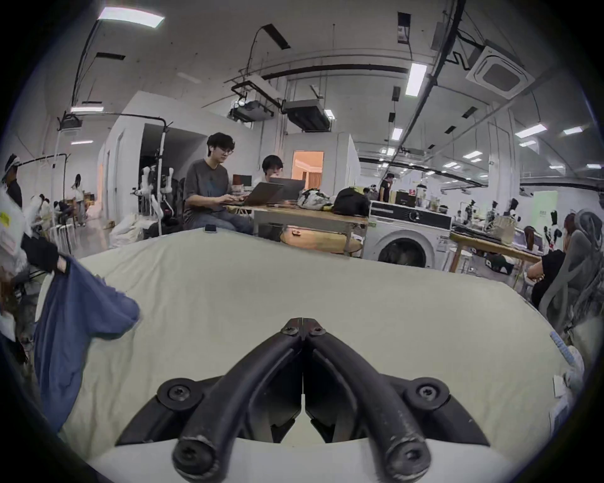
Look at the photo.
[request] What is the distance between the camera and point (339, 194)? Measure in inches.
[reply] ~44.9 in.
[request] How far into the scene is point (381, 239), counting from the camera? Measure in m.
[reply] ~1.099 m.
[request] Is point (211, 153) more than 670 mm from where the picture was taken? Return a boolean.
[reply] True
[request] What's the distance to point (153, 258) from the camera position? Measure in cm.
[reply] ~54.9 cm.
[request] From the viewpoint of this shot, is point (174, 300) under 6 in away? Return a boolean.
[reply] False
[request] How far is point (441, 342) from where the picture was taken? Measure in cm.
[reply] ~28.7 cm.
